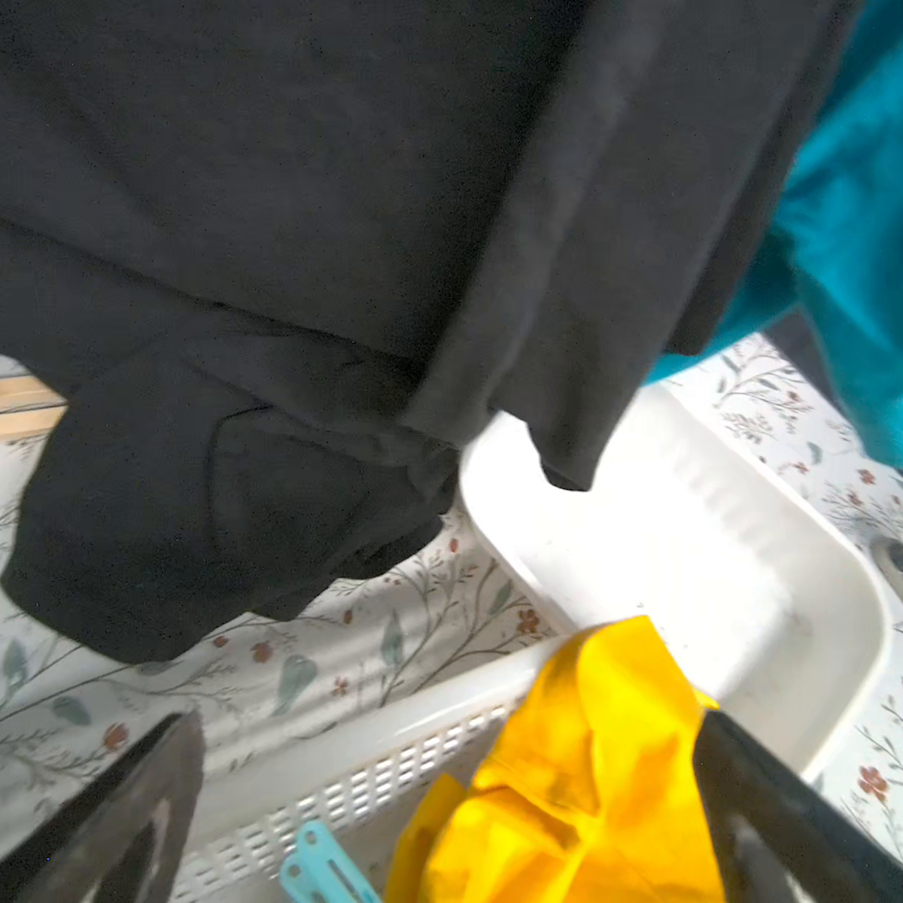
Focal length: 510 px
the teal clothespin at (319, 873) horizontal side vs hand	left
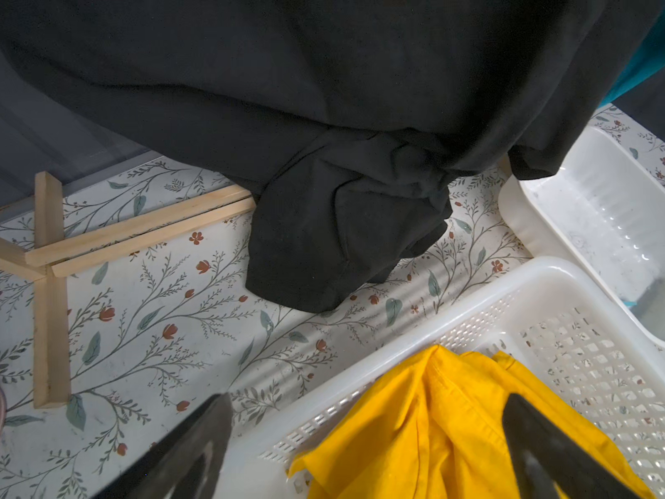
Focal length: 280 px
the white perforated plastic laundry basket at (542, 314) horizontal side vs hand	right
